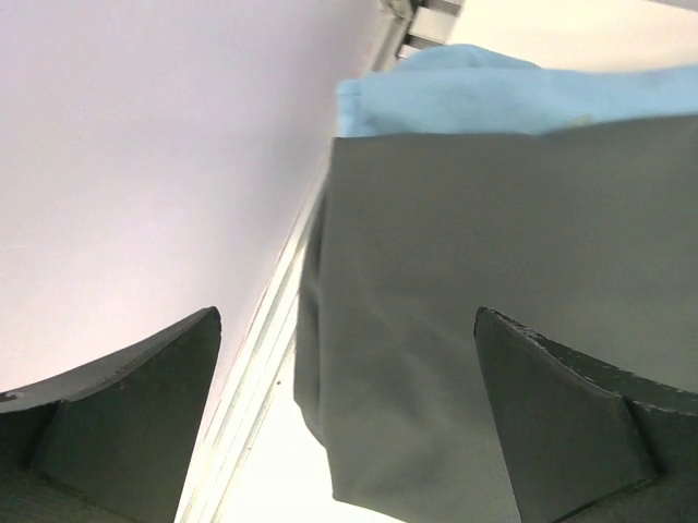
nearest to cam (the grey wall @ (165, 163)|pixel (326, 485)): grey wall @ (165, 163)
depth to pixel (685, 485) (centimeters): 6
the dark grey shirt @ (491, 274) depth (from camera) (centimeters): 19
estimated depth of pixel (364, 239) (centimeters): 21
pixel (641, 476) or pixel (339, 345) nearer camera: pixel (641, 476)
pixel (159, 185) depth value (centimeters): 22
pixel (249, 75) z-depth (centimeters): 24
